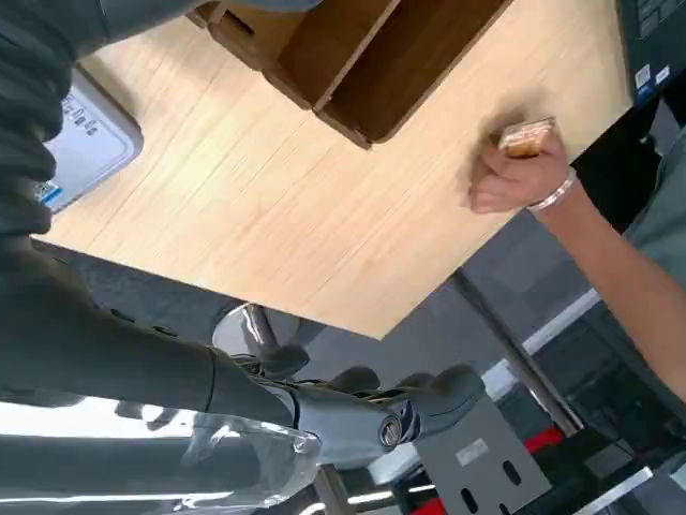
estimated depth of the point at <196, 250> (centimeters): 38.8
estimated depth of the point at <638, 87> (centimeters): 47.8
estimated depth of the point at <393, 297> (centimeters): 57.8
estimated depth of the point at <181, 300> (centimeters): 148.6
estimated depth of the point at <306, 75> (centimeters): 21.5
